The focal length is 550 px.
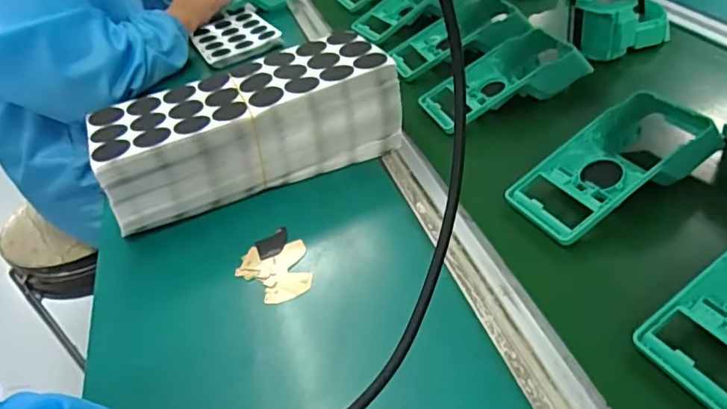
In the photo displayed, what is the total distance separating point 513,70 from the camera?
2.289ft

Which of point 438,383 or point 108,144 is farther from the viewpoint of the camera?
point 108,144

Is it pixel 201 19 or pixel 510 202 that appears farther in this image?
pixel 201 19

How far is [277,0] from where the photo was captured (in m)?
1.00

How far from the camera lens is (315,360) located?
426mm

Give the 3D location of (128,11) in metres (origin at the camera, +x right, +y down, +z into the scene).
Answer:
(-0.340, -0.278, 0.797)

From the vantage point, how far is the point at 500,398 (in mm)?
369

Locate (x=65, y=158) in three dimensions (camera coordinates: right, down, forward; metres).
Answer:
(-0.435, -0.067, 0.807)

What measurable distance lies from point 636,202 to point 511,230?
4.33 inches

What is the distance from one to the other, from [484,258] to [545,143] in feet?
0.60

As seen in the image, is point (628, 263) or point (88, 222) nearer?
point (628, 263)

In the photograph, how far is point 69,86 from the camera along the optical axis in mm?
733

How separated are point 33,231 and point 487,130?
0.85 meters

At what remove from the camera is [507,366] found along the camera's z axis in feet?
1.26

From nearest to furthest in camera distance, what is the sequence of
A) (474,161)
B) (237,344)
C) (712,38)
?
(237,344) < (474,161) < (712,38)

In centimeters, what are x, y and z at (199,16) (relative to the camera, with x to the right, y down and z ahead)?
(-26.9, -30.9, 90.7)

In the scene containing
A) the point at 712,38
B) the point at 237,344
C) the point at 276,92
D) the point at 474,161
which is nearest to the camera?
the point at 237,344

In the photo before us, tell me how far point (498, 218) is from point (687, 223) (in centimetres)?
15.9

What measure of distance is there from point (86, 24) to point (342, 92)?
401 millimetres

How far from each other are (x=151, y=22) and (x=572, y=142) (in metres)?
0.63

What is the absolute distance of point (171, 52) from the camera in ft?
2.72

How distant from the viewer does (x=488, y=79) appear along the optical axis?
0.67 metres

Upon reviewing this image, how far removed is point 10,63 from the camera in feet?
2.30
